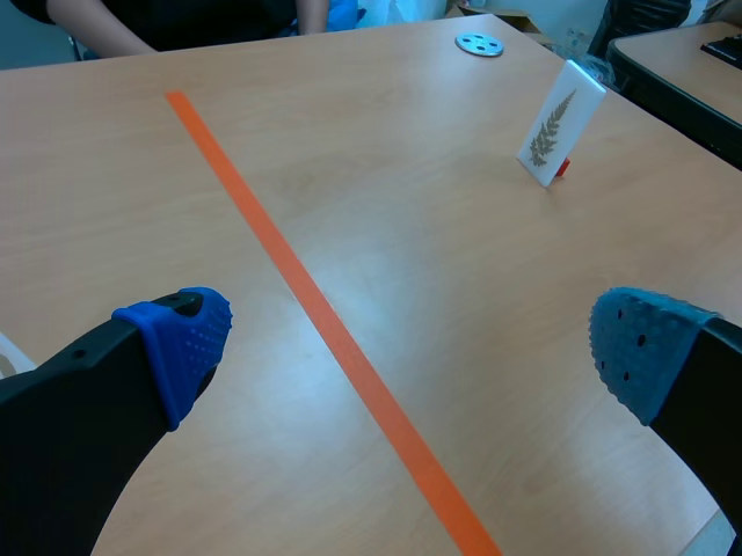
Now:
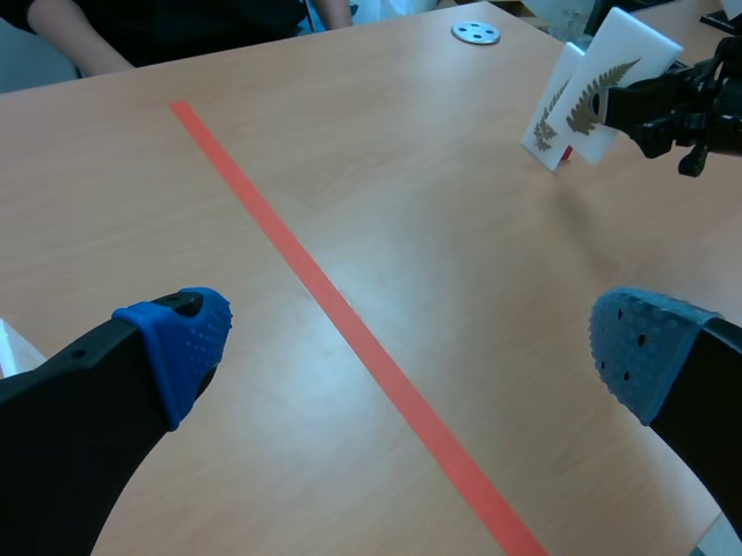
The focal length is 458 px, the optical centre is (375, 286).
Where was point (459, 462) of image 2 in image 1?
[433, 474]
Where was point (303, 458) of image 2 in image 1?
[274, 461]
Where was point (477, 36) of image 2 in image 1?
[480, 48]
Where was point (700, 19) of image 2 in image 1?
[701, 47]
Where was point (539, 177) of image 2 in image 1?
[533, 192]
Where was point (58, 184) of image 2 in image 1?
[46, 169]
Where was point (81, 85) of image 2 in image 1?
[80, 68]
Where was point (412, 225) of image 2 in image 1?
[402, 232]
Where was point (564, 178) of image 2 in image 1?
[557, 194]
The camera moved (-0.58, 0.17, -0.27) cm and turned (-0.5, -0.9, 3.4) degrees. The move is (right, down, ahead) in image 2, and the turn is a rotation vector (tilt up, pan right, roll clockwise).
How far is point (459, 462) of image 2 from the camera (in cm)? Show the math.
Match in image 1: (433, 474)
Lens distortion: small
With the camera's turn undone = (433, 474) rotated by (0.5, 0.9, -3.4) degrees = (451, 466)
Shift in x = 451 - 459 = -8 px, too small to triangulate
Depth by eye ~ 28.4 cm
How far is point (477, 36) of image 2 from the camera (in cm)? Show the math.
Match in image 1: (480, 48)
Lens distortion: small
With the camera's turn undone = (480, 48) rotated by (0.5, 0.9, -3.4) degrees = (474, 36)
Shift in x = 474 - 477 = -3 px, too small to triangulate
Depth by eye ~ 63.7 cm
